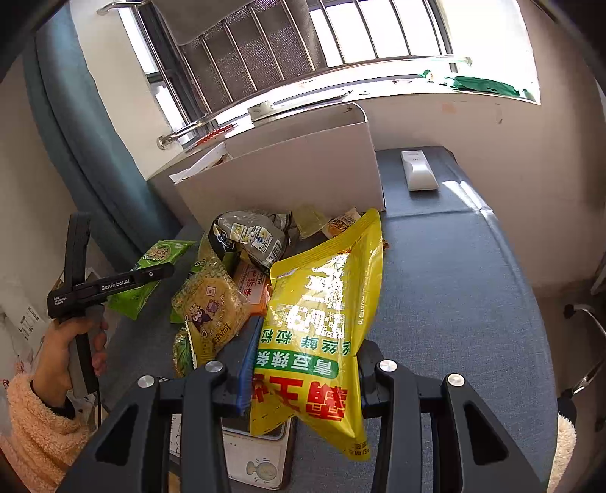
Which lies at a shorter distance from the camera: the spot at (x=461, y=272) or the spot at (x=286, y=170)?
spot at (x=461, y=272)

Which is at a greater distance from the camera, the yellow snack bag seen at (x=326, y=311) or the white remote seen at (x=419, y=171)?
white remote

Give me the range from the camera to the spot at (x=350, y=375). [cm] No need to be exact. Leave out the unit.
8

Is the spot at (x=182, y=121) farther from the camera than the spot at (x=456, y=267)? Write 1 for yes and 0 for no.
1

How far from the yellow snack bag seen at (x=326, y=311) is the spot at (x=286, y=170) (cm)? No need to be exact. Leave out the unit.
21

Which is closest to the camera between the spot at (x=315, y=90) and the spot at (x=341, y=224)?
spot at (x=341, y=224)

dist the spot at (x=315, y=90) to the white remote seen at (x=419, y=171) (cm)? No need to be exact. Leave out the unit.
78

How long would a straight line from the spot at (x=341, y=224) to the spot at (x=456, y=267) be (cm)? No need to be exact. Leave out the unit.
14

